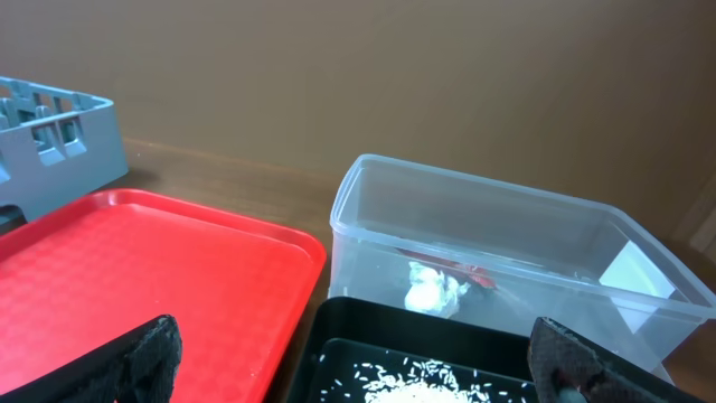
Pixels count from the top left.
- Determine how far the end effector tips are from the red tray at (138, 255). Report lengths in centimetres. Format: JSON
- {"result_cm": 35.7}
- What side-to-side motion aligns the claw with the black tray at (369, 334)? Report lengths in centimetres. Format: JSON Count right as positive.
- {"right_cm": 1.2}
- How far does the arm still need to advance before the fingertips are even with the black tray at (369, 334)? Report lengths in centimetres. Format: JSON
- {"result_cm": 16.7}
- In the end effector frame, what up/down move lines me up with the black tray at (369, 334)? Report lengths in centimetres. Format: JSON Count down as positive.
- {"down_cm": 16.6}
